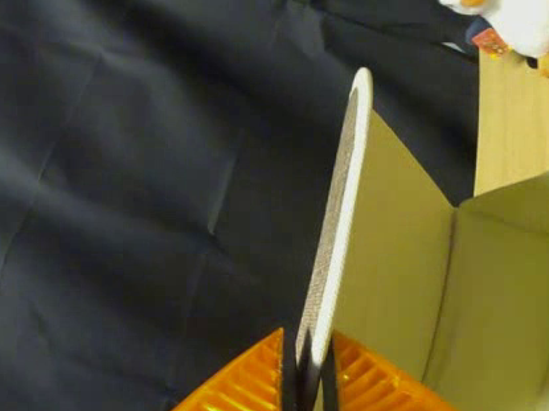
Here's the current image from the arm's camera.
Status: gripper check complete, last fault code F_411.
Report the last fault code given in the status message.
The last fault code is F_411.
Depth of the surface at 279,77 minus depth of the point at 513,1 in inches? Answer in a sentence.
The offset in depth of the surface at 279,77 relative to the point at 513,1 is 22 inches.
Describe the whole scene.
A gripper with ribbed orange fingers reaches in from the bottom, holding a long, narrow item with a white edge. An open tan box is on the right, and a dark, wrinkled sheet covers most of the left. In the top right corner, part of a white object with orange details sits by a light wooden surface.
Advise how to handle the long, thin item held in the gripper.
Grip it firmly but gently.
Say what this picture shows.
An orange-fingered gripper holds a long, thin item with a pale edge over a dark, creased surface, next to an open tan box.
